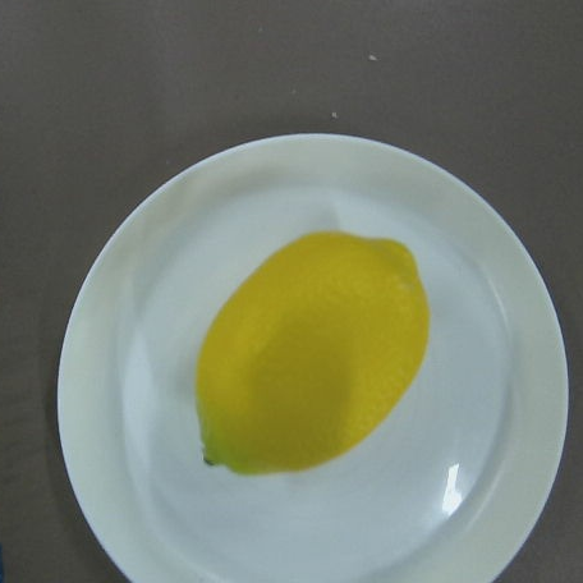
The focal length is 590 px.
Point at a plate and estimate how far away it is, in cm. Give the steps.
Location: (436, 500)
Opposite edges: (62, 358), (564, 358)
Size in the image = 564 - 62 = 502 px
Real size ≈ 18.7 cm
Depth = focal length * real size / size in the image = 590 * 18.7 / 502 = 22.0 cm
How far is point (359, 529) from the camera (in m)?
0.233
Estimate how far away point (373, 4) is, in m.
0.240
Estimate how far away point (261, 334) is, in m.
0.188
